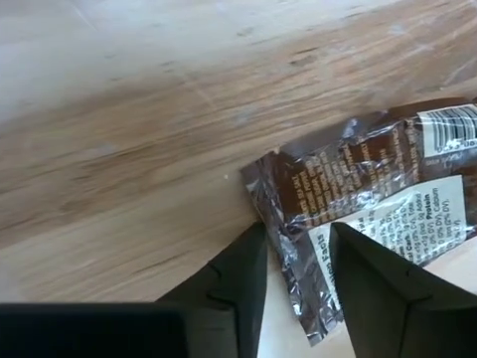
Prompt: alignment move for the brown foil packet at pixel (420, 189)? Use a full sentence.
Response: Aiming the tool tip at the brown foil packet at pixel (420, 189) without moving forward requires 42 mm right and 14 mm up.

Prompt: How far is the brown foil packet at pixel (420, 189) from me, looking through this camera? Use a full sentence.
Response: The distance from the camera to the brown foil packet at pixel (420, 189) is 113 mm.

